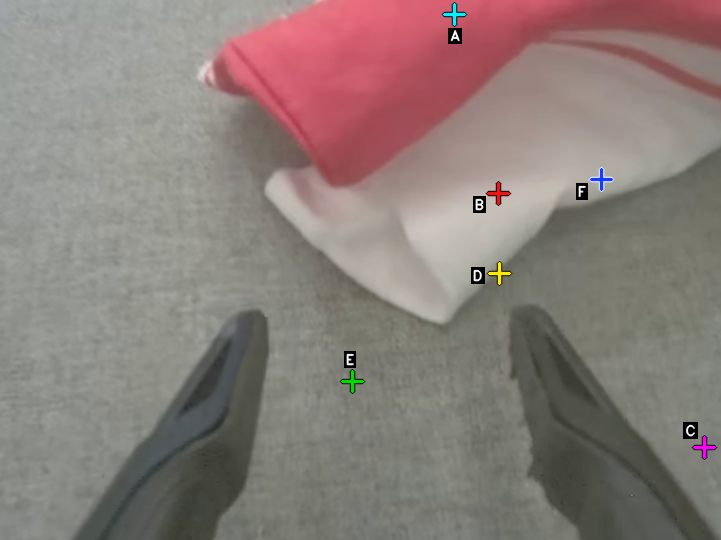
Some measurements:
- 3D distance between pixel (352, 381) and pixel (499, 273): 39 mm
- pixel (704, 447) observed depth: 119 mm
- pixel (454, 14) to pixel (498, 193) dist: 36 mm
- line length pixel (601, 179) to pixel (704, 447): 57 mm
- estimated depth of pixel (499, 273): 133 mm
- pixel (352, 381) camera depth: 123 mm
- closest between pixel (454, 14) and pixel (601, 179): pixel (454, 14)
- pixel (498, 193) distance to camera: 120 mm
